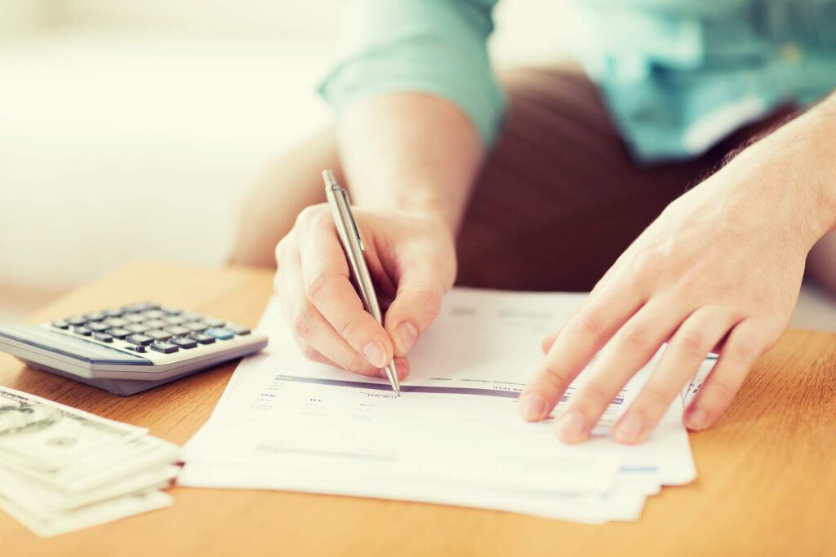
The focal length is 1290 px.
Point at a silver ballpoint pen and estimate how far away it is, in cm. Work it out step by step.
Location: (355, 257)
Edges: (328, 170), (398, 395)
Size in the image = sqrt((398 - 328)^2 + (395 - 170)^2) = 236 px
Actual size: about 13.2 cm
Distance from the camera = focal length * actual size / size in the image = 1290 * 13.2 / 236 = 72.2 cm
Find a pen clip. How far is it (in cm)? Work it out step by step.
Location: (352, 218)
Edges: (342, 187), (362, 250)
Size in the image = sqrt((362 - 342)^2 + (250 - 187)^2) = 66 px
Actual size: about 3.7 cm
Distance from the camera = focal length * actual size / size in the image = 1290 * 3.7 / 66 = 72.3 cm
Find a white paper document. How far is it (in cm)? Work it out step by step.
Location: (433, 422)
Edges: (211, 418), (684, 435)
Size in the image = sqrt((684 - 211)^2 + (435 - 418)^2) = 473 px
Actual size: about 23.9 cm
Distance from the camera = focal length * actual size / size in the image = 1290 * 23.9 / 473 = 65.2 cm
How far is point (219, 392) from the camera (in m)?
0.71
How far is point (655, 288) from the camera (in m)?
0.68
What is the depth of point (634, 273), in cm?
68.8
